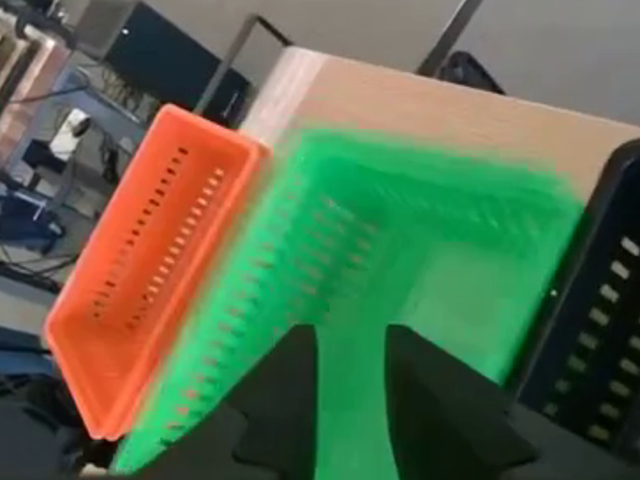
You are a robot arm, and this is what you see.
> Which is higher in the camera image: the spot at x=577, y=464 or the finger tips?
the finger tips
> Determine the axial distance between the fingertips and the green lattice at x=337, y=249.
approx. 15.6 cm
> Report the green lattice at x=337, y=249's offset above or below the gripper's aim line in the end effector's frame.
4.2 cm down
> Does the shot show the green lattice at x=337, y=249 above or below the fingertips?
above
